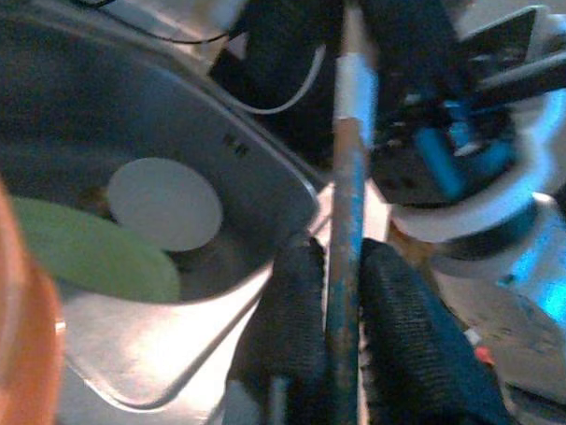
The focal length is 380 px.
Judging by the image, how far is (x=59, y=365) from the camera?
127 mm

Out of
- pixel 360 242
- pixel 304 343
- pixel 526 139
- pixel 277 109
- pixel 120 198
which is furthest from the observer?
pixel 277 109

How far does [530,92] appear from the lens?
0.394ft

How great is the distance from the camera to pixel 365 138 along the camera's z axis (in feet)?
0.325

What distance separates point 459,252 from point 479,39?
3.87 inches

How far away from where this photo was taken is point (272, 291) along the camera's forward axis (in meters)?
0.074

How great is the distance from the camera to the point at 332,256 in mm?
84

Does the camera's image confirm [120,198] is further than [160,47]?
No

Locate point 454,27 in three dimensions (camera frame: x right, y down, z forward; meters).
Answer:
(0.053, -0.057, 0.115)

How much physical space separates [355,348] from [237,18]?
670 millimetres

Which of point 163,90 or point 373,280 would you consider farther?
point 163,90

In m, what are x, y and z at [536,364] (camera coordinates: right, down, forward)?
(0.125, 0.075, 0.180)

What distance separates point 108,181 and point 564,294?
21.27 inches

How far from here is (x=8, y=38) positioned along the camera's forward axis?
15.01 inches

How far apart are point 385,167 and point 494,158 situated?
0.039 m

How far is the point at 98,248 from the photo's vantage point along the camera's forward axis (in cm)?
41.8

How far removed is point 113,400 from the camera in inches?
5.63

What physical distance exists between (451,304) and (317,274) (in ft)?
0.461

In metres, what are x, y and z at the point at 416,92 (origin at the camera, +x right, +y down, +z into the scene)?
(0.045, -0.041, 0.127)

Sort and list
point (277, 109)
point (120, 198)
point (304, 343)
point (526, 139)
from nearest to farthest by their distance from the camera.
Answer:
1. point (304, 343)
2. point (526, 139)
3. point (120, 198)
4. point (277, 109)

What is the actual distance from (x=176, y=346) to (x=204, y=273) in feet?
1.185

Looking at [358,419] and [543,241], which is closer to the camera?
[358,419]

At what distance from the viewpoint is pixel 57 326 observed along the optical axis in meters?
0.136
